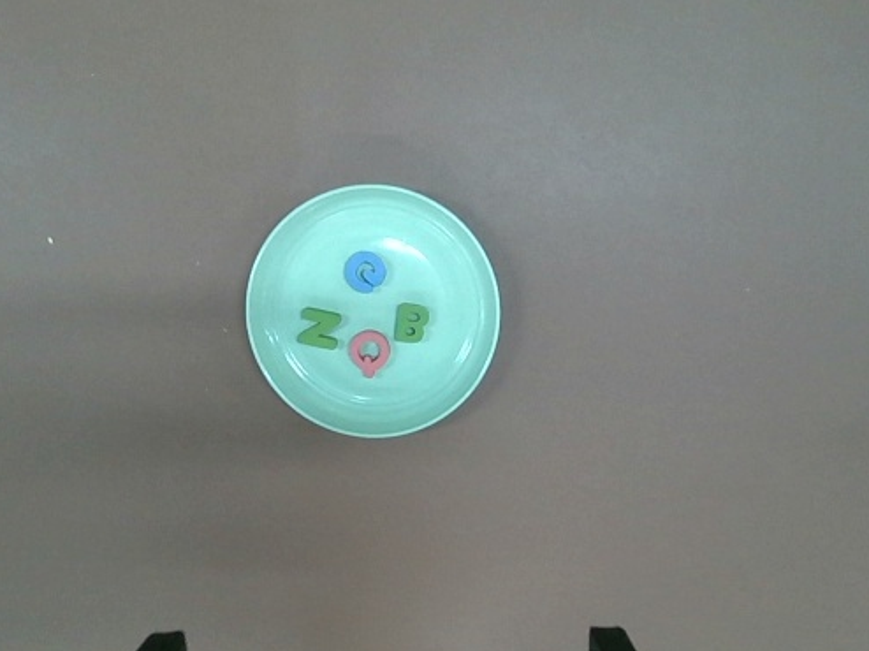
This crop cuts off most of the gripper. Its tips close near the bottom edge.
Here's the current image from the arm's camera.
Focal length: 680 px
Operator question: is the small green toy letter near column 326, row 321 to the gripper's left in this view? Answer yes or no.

yes

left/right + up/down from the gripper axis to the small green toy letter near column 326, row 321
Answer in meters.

0.07 m to the left and 0.07 m up

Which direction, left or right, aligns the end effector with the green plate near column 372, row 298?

left

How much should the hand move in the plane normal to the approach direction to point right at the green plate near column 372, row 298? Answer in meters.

0.03 m to the left and 0.09 m up

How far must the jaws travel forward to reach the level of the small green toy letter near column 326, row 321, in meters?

0.40 m

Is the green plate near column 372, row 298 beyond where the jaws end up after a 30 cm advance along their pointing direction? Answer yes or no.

yes

